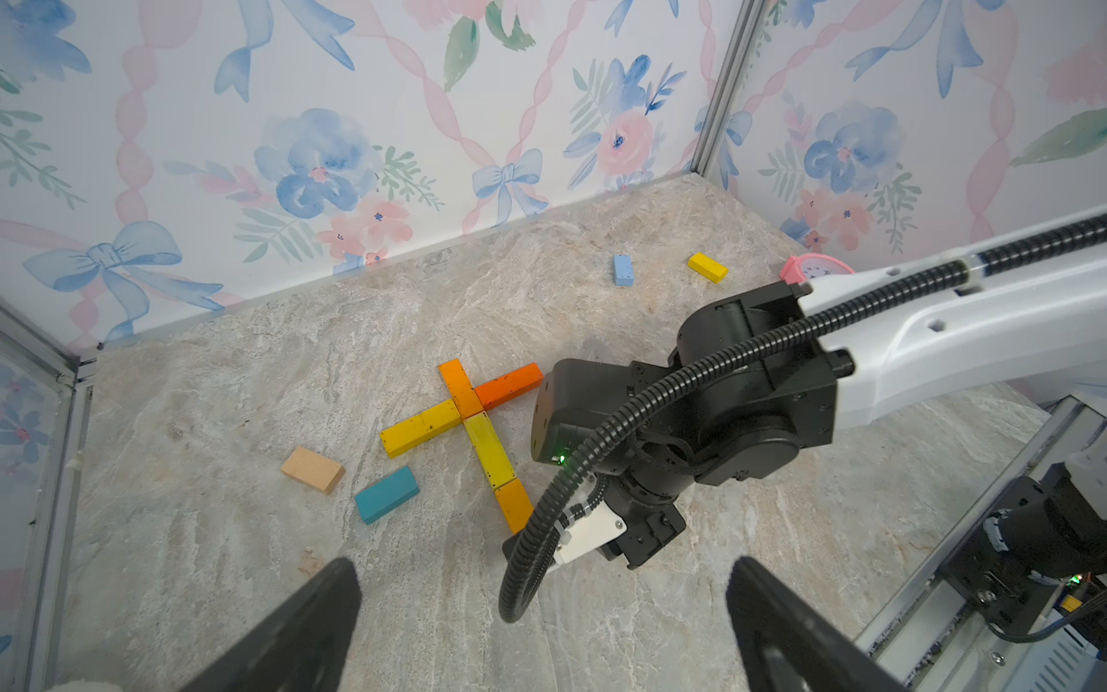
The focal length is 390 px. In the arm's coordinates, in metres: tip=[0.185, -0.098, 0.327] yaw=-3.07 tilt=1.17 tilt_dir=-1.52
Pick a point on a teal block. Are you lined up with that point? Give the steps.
Teal block: at (387, 493)
Going straight down, the gripper lands at: (526, 666)
Offset right in the picture ≈ -0.150 m
Offset up in the picture ≈ 0.133 m
Picture right, in the arm's axes = (cos(yaw), sin(yaw)) = (cos(-3.07), sin(-3.07)) = (-0.997, -0.072)
Picture up, in the arm's axes = (-sin(yaw), cos(yaw)) = (0.072, -0.997)
Move = offset right × picture right + offset up × picture up = -0.150 × (-0.997, -0.072) + 0.133 × (0.072, -0.997) = (0.159, -0.122) m
Goal = tip + move = (0.185, -0.098) + (0.159, -0.122) = (0.344, -0.220) m
Length of the move = √(0.159² + (-0.122)²) = 0.200 m
Lined up (within 0.02 m)? 0.200 ≥ 0.02, so no
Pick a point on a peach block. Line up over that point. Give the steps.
Peach block: at (313, 470)
Going straight down, the gripper lands at: (526, 666)
Offset right in the picture ≈ -0.234 m
Offset up in the picture ≈ 0.155 m
Picture right, in the arm's axes = (cos(yaw), sin(yaw)) = (cos(-3.07), sin(-3.07)) = (-0.997, -0.072)
Picture up, in the arm's axes = (-sin(yaw), cos(yaw)) = (0.072, -0.997)
Move = offset right × picture right + offset up × picture up = -0.234 × (-0.997, -0.072) + 0.155 × (0.072, -0.997) = (0.244, -0.138) m
Goal = tip + move = (0.185, -0.098) + (0.244, -0.138) = (0.429, -0.236) m
Length of the move = √(0.244² + (-0.138)²) = 0.280 m
Lined up to begin with (within 0.02 m)? 0.280 ≥ 0.02, so no
